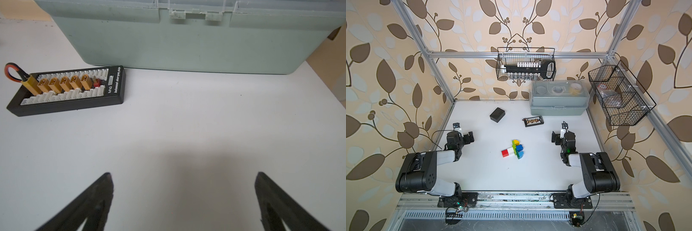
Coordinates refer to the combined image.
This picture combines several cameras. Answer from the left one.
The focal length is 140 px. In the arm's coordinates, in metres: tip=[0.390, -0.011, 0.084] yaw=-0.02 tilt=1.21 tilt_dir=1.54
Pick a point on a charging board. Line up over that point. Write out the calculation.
Charging board: at (70, 92)
Where the gripper would land: (183, 205)
Offset right in the picture ≈ -0.164 m
Offset up in the picture ≈ 0.120 m
Picture right, in the arm's axes = (cos(yaw), sin(yaw)) = (cos(-0.02), sin(-0.02)) = (1.000, -0.020)
Picture up, in the arm's axes = (-sin(yaw), cos(yaw)) = (0.020, 1.000)
Move = offset right × picture right + offset up × picture up = -0.164 × (1.000, -0.020) + 0.120 × (0.020, 1.000) = (-0.162, 0.123) m
New position = tip + move = (0.390, -0.011) + (-0.162, 0.123) = (0.228, 0.112) m
Length of the move = √((-0.162)² + 0.123²) = 0.203 m
Lined up before moving (within 0.02 m)? 0.203 ≥ 0.02, so no
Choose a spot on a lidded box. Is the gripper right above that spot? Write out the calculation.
Lidded box: at (196, 41)
Where the gripper would land: (183, 205)
Offset right in the picture ≈ 0.015 m
Offset up in the picture ≈ 0.169 m
Picture right, in the arm's axes = (cos(yaw), sin(yaw)) = (cos(-0.02), sin(-0.02)) = (1.000, -0.020)
Picture up, in the arm's axes = (-sin(yaw), cos(yaw)) = (0.020, 1.000)
Move = offset right × picture right + offset up × picture up = 0.015 × (1.000, -0.020) + 0.169 × (0.020, 1.000) = (0.018, 0.169) m
New position = tip + move = (0.390, -0.011) + (0.018, 0.169) = (0.408, 0.158) m
Length of the move = √(0.018² + 0.169²) = 0.170 m
Lined up (within 0.02 m)? 0.170 ≥ 0.02, so no
